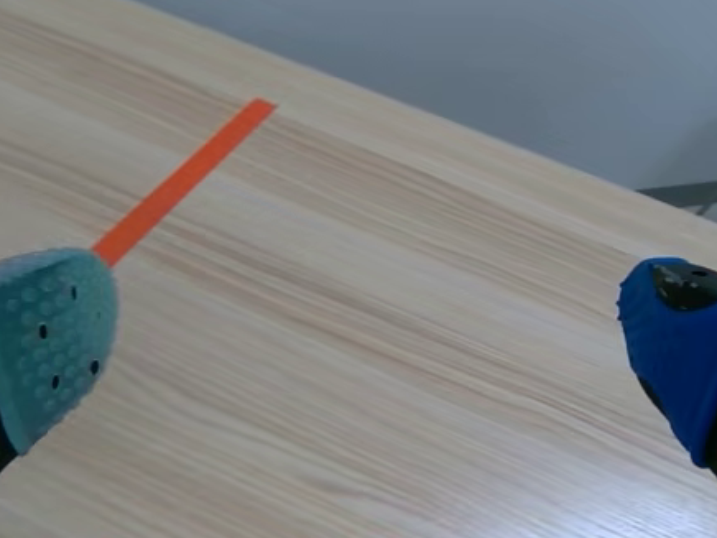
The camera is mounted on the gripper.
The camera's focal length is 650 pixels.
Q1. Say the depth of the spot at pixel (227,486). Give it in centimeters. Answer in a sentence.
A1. The spot at pixel (227,486) is at a depth of 31.7 cm.

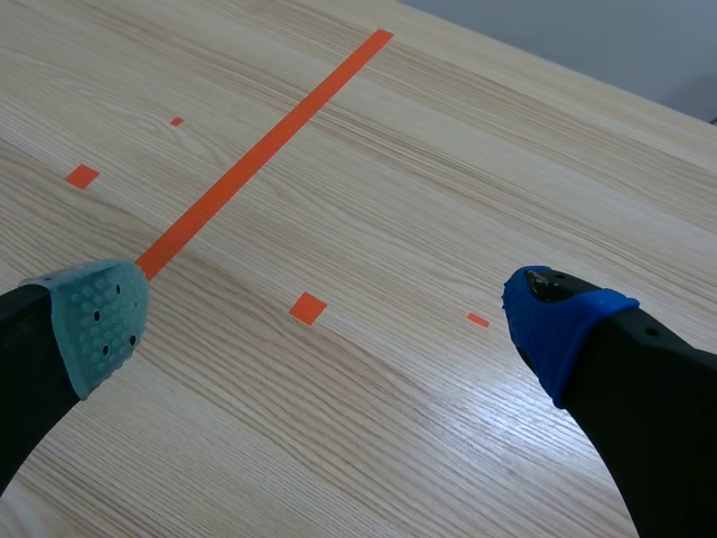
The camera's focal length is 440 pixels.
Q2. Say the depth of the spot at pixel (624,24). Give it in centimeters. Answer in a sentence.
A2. The spot at pixel (624,24) is at a depth of 106.0 cm.

